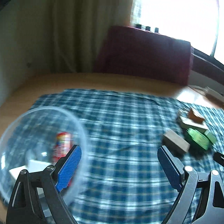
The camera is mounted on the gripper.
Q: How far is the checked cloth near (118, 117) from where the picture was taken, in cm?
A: ~24.7 cm
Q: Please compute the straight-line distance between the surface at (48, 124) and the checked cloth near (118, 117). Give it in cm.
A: ~17.1 cm
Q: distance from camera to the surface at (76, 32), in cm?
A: ~49.7 cm
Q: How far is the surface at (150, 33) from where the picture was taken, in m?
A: ~0.383 m
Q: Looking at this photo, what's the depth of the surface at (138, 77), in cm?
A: ~45.8 cm
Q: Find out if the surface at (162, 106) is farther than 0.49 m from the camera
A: no
